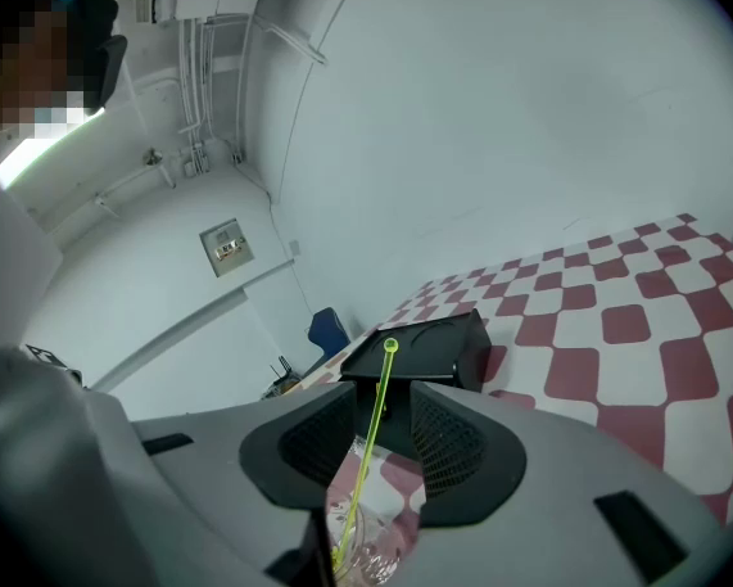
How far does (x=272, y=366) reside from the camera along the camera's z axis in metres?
2.119

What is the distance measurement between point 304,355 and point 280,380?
0.414m

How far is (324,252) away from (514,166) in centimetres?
154.1

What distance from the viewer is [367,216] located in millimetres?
1032

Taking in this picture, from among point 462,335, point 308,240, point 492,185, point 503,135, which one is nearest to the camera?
point 462,335

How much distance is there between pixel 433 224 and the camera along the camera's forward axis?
2.435 feet

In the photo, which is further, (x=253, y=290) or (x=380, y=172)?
(x=253, y=290)

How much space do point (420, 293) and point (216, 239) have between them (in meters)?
2.333

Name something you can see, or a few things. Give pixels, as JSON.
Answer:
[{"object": "thin yellow-green stick", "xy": [374, 423]}, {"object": "clear cup", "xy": [363, 549]}]

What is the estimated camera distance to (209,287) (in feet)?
6.010

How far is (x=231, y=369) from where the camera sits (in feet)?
6.278

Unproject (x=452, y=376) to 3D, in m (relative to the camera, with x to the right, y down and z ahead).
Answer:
(0.097, 0.097, 0.200)

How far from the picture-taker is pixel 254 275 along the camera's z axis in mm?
2081

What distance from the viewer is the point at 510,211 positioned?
0.484 meters

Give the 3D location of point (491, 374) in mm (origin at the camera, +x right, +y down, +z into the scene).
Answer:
(183, 123, 244)

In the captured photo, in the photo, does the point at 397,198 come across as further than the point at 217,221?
No

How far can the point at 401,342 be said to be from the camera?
1.155ft

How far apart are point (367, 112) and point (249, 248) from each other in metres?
1.994
